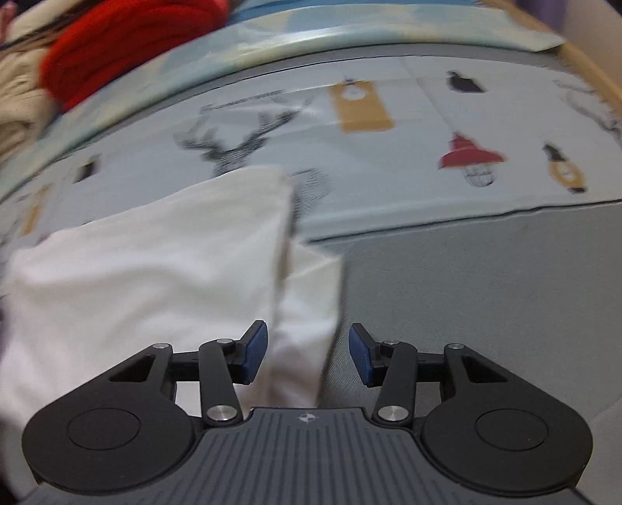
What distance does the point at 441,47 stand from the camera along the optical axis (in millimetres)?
375

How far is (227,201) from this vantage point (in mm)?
254

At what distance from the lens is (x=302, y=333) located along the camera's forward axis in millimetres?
196

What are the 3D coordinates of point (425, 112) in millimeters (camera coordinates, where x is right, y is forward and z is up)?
(139, 293, 176)

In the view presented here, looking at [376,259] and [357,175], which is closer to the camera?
[376,259]

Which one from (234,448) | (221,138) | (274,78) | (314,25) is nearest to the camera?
(234,448)

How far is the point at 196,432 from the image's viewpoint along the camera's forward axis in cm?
5.2

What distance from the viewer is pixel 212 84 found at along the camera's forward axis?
0.414m

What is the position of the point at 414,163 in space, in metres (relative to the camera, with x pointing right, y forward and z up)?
(0.104, 0.260, 0.095)

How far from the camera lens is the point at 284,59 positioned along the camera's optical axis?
411mm

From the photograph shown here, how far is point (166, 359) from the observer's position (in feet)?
0.263

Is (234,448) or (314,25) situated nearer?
(234,448)

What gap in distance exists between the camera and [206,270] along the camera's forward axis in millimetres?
225

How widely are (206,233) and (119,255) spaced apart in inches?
4.15

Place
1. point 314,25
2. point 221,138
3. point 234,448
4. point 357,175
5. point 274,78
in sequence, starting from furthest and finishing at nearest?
point 314,25
point 274,78
point 221,138
point 357,175
point 234,448

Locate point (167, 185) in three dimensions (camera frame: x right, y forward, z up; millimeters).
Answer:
(-164, 308, 88)

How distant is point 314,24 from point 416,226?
529 mm

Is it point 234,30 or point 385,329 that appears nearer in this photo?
point 385,329

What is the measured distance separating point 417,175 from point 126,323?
0.300m

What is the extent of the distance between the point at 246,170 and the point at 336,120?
0.407ft

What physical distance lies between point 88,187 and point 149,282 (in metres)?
0.279

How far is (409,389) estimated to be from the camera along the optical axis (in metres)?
0.067

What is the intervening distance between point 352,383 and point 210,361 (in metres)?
0.130
